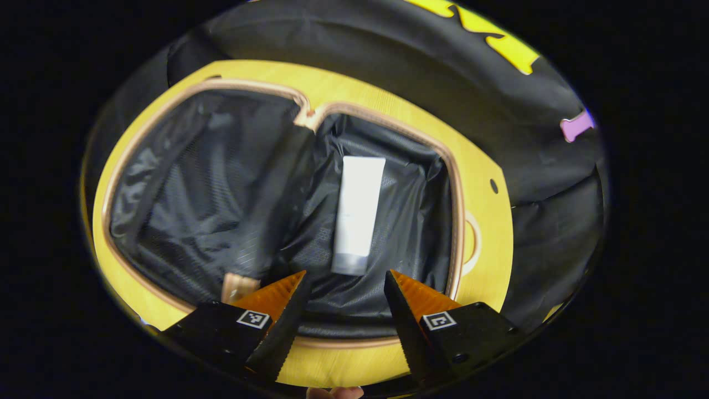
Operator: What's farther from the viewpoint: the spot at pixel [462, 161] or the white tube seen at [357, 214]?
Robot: spot at pixel [462, 161]
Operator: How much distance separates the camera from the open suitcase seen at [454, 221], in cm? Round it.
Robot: 21
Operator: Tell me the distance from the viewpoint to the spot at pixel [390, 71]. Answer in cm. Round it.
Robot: 29
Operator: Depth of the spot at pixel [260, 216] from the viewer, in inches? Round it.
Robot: 5
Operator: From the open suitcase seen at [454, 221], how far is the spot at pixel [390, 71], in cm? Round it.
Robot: 38
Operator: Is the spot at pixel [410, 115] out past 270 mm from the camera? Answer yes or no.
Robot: yes
